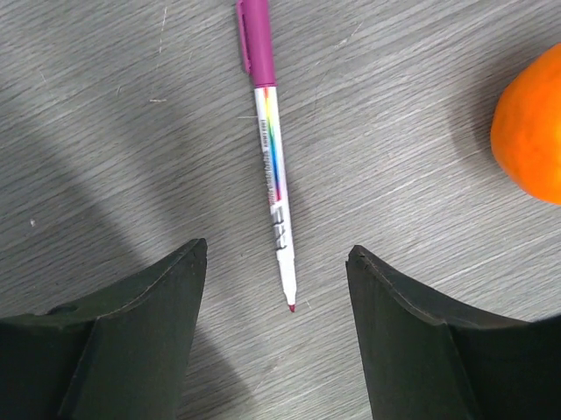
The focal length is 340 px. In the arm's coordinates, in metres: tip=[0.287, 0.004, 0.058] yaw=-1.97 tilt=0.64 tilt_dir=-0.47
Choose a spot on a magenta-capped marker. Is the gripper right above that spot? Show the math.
Magenta-capped marker: pixel (254, 22)
Going straight down, the gripper lands at: (273, 225)
Offset right in the image ≈ -0.010 m
Offset up in the image ≈ 0.100 m
Image right, in the arm's axes = (cos(yaw), sin(yaw)) = (cos(-1.97), sin(-1.97)) = (-0.389, -0.921)
Image up, in the arm's axes = (-sin(yaw), cos(yaw)) = (0.921, -0.389)
Move = offset right × image right + offset up × image up = -0.010 × (-0.389, -0.921) + 0.100 × (0.921, -0.389) = (0.096, -0.030) m
Target = tip + move = (0.287, 0.004) + (0.096, -0.030) = (0.383, -0.026) m
Length of the move = √(0.096² + (-0.030)²) = 0.101 m
Lined up (within 0.02 m)? 0.101 ≥ 0.02, so no
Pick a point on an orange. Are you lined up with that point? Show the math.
Orange: pixel (527, 120)
Going straight down, the gripper lands at: (273, 225)
Offset right in the image ≈ 0.109 m
Offset up in the image ≈ 0.056 m
Image right, in the arm's axes = (cos(yaw), sin(yaw)) = (cos(-1.97), sin(-1.97)) = (-0.389, -0.921)
Image up, in the arm's axes = (-sin(yaw), cos(yaw)) = (0.921, -0.389)
Move = offset right × image right + offset up × image up = 0.109 × (-0.389, -0.921) + 0.056 × (0.921, -0.389) = (0.009, -0.122) m
Target = tip + move = (0.287, 0.004) + (0.009, -0.122) = (0.296, -0.118) m
Length of the move = √(0.009² + (-0.122)²) = 0.122 m
Lined up (within 0.02 m)? 0.122 ≥ 0.02, so no
